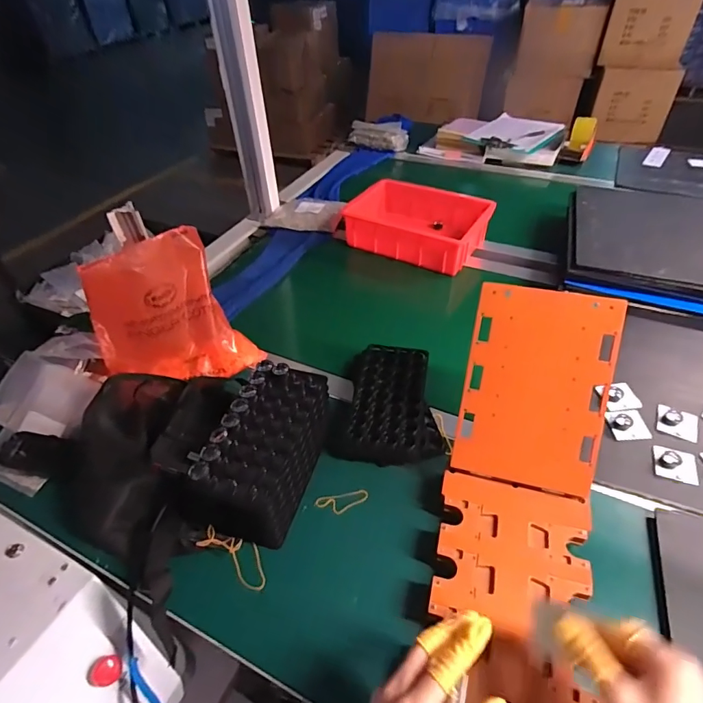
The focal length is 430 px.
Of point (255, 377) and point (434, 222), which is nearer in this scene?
point (255, 377)

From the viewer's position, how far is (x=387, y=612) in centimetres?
49.2

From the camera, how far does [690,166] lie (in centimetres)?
121.7

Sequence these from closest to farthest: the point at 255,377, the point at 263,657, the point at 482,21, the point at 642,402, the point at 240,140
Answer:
the point at 263,657 → the point at 255,377 → the point at 642,402 → the point at 240,140 → the point at 482,21

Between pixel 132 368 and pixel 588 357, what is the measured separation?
64.2 centimetres

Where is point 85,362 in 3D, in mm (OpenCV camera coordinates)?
(-413, 17, 672)

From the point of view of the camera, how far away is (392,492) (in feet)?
1.84

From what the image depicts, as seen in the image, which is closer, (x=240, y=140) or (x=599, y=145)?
(x=240, y=140)

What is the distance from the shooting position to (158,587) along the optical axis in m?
0.45

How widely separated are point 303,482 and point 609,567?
372 mm

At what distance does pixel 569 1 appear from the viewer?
192.5 cm

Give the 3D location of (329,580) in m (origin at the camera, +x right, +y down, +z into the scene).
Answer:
(-0.026, 0.271, 0.511)

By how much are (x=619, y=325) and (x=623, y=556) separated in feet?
0.88

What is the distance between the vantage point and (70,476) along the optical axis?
57.7 centimetres

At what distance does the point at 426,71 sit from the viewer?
230.0 cm

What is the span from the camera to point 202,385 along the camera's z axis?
64.9 centimetres

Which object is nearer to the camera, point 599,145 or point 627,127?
point 599,145

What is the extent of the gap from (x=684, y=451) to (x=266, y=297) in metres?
0.93

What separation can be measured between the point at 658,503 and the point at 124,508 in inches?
25.74

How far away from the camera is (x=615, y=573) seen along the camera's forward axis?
1.614ft

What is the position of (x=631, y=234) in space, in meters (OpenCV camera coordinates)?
(0.539, -0.225, 0.832)

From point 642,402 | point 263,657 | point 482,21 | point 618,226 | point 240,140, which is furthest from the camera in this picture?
point 482,21

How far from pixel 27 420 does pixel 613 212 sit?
1.11 metres
